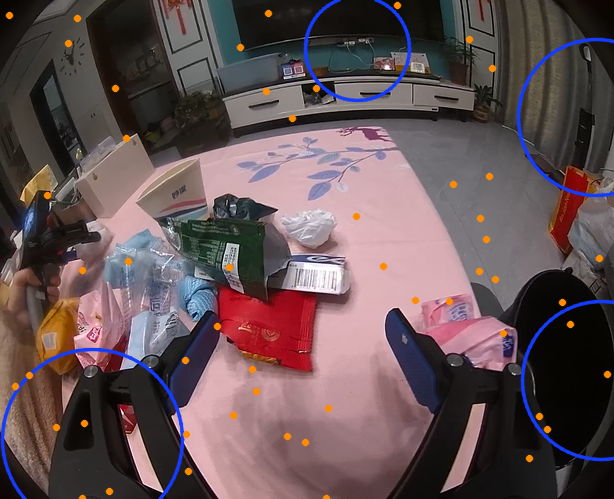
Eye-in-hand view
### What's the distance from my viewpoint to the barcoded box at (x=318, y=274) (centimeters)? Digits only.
18.1

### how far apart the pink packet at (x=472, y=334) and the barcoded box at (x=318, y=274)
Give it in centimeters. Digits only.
11.9

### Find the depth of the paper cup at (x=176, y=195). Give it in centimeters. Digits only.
24.7

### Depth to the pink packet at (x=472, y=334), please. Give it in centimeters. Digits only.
10.4

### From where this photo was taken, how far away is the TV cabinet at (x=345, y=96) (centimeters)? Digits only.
147.7

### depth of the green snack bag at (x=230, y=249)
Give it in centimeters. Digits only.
16.3

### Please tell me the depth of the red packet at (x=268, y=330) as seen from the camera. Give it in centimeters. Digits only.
15.7

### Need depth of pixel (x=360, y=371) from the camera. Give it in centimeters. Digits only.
15.4

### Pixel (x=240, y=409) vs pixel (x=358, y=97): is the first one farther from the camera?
No

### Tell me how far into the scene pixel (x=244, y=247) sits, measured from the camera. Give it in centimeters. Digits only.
15.8

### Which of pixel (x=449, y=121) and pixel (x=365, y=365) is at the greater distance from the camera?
pixel (x=449, y=121)

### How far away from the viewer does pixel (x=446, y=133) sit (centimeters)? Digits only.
134.0

